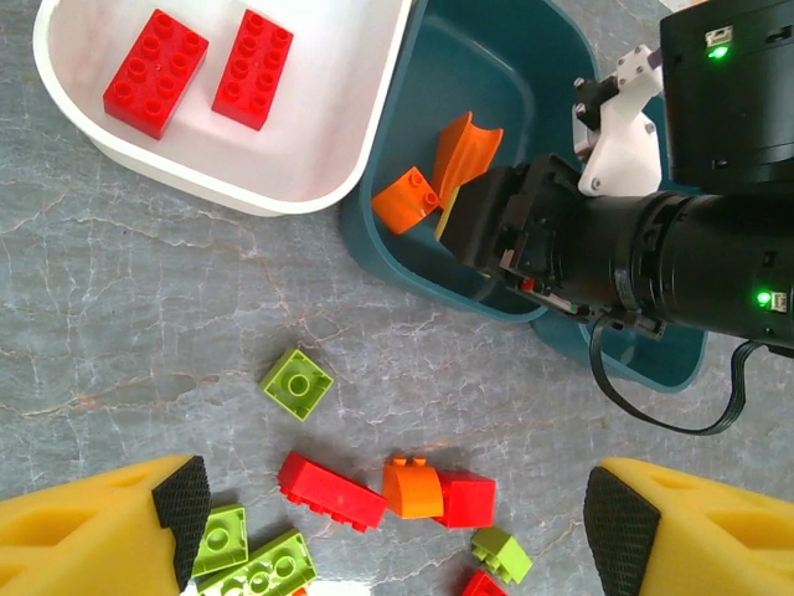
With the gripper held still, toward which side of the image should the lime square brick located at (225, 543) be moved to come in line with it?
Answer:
right
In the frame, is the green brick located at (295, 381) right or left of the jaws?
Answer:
left
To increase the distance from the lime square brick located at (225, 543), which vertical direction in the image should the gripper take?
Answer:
up
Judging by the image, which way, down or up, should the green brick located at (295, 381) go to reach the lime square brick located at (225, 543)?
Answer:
down
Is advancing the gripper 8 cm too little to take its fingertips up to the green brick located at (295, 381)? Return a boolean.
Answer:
true
